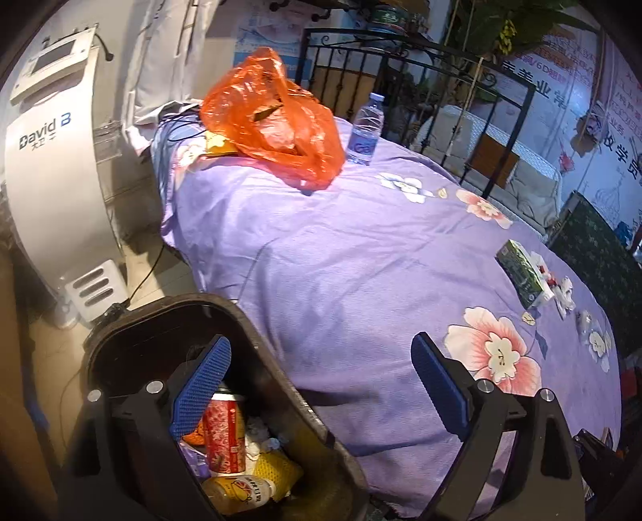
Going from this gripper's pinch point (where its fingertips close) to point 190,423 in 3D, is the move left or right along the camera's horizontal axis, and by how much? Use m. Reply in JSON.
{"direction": "left", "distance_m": 0.045}

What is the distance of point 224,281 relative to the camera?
11.70 inches

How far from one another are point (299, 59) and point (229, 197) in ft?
4.66

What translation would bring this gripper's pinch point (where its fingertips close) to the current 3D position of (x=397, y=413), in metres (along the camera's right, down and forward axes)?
(0.064, 0.088, 0.048)

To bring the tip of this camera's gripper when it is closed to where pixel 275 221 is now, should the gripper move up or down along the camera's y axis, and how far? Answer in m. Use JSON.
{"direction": "up", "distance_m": 0.094}

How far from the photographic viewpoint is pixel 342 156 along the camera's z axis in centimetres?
47.3

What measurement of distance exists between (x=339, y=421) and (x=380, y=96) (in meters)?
0.61

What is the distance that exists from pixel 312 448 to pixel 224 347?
17.9cm

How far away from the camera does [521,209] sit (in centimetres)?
113.9

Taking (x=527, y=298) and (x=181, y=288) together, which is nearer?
(x=527, y=298)

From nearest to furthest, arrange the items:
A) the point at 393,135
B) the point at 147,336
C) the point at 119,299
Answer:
the point at 147,336 < the point at 119,299 < the point at 393,135

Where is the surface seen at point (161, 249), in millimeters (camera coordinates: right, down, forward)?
(-815, -99, 1058)

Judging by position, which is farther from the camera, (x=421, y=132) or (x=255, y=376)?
(x=421, y=132)

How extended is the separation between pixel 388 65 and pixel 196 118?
1.25m

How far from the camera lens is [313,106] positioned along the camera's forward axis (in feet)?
1.23

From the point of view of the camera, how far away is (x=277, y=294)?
0.26 m

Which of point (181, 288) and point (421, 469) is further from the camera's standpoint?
point (181, 288)

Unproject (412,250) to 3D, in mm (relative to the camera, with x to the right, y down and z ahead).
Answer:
(119, -25, 309)

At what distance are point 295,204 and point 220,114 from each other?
0.697 feet

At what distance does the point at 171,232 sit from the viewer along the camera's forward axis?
0.48 metres

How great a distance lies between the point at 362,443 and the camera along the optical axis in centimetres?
18.1

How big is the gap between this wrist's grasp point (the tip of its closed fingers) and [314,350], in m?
0.11

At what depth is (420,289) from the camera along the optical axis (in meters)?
0.26

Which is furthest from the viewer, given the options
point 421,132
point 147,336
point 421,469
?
point 421,132

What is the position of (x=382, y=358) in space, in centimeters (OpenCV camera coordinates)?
(5.3, 7.9, 20.4)

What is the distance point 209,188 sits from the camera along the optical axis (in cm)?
35.1

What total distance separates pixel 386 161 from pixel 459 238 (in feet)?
1.04
